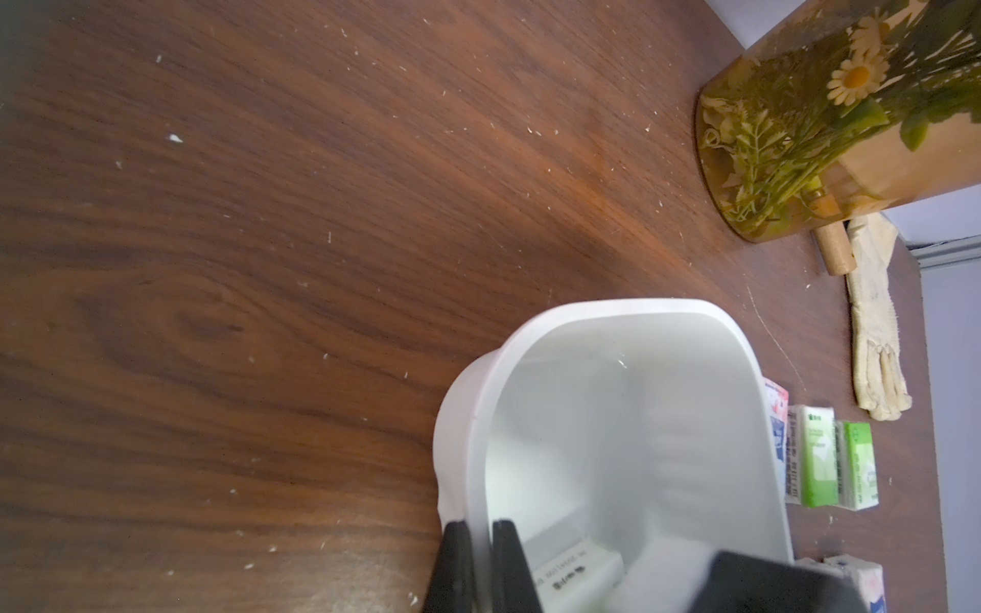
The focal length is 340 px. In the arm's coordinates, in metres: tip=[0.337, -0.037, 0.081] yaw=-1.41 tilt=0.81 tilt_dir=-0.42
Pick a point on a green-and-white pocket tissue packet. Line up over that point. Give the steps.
Green-and-white pocket tissue packet: at (574, 579)
Where the gripper would land: (418, 482)
Error right in the image: about 0.077 m
Error up in the image: about -0.048 m
Image right, in the arm's axes = (cos(yaw), sin(yaw)) = (cos(-1.41), sin(-1.41)) = (0.160, -0.987)
Image up, in the arm's axes = (-sin(yaw), cos(yaw)) = (0.987, 0.160)
Move = error right * image right + error up * image up = 0.077 * (0.160, -0.987) + (-0.048) * (0.987, 0.160) = (-0.035, -0.084) m
Target = tip + move = (0.337, -0.037) + (-0.035, -0.084) = (0.302, -0.121) m
Length of the move = sqrt((-0.035)^2 + (-0.084)^2) = 0.091 m
Lined up before moving (within 0.02 m)? 0.091 >= 0.02, so no
